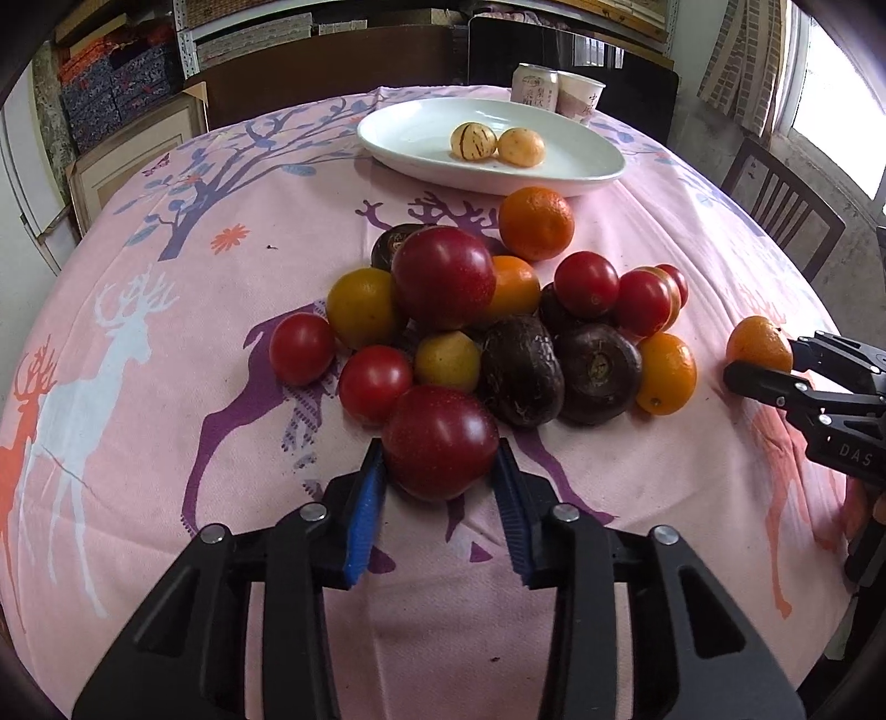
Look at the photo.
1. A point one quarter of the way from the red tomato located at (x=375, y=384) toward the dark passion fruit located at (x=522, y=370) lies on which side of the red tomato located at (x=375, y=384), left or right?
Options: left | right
right
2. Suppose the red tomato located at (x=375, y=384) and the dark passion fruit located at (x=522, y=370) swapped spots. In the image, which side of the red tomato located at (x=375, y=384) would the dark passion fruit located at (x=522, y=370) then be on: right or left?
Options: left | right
left
